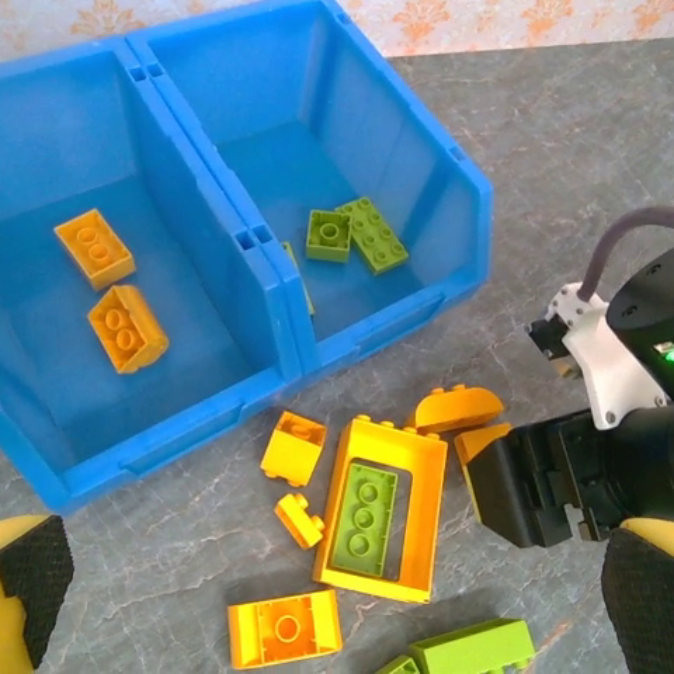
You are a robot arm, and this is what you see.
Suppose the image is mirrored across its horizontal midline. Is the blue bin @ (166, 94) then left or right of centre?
left
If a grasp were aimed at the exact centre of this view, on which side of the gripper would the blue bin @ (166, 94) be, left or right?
left
